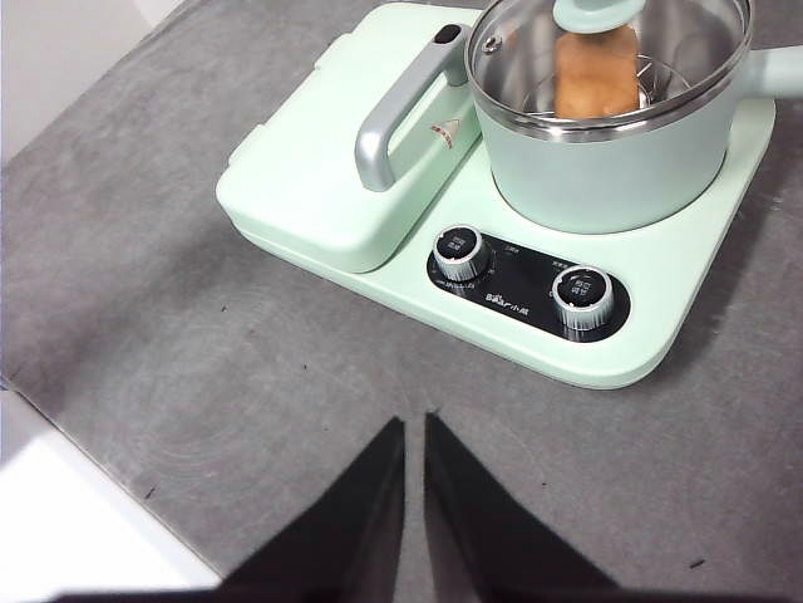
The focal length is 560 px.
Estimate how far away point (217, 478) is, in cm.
41.5
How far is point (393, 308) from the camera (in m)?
0.41
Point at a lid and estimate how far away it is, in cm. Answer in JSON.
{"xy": [693, 40], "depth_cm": 34.5}
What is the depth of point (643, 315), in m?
0.33
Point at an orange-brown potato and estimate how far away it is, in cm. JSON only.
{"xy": [595, 63], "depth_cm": 32.8}
